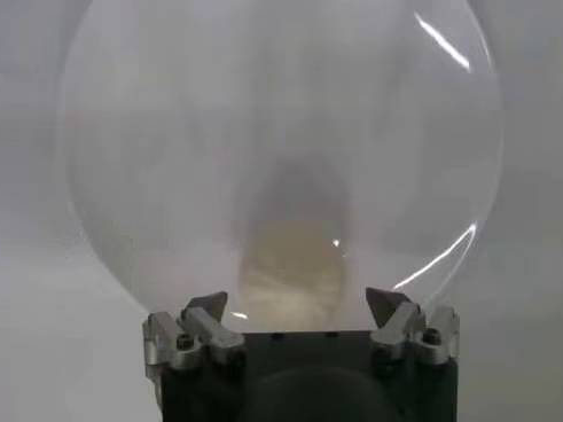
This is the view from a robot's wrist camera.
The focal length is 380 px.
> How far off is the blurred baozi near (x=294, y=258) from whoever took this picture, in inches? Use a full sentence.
From where the picture was taken, the blurred baozi near (x=294, y=258) is about 11.7 inches away.
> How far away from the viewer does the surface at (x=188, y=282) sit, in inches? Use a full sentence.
From the viewpoint of this photo, the surface at (x=188, y=282) is 11.5 inches away.
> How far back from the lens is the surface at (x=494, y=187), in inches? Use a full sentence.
Seen from the camera, the surface at (x=494, y=187) lies at a depth of 11.5 inches.
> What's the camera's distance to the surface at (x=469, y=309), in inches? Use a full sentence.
The surface at (x=469, y=309) appears at a camera distance of 12.6 inches.
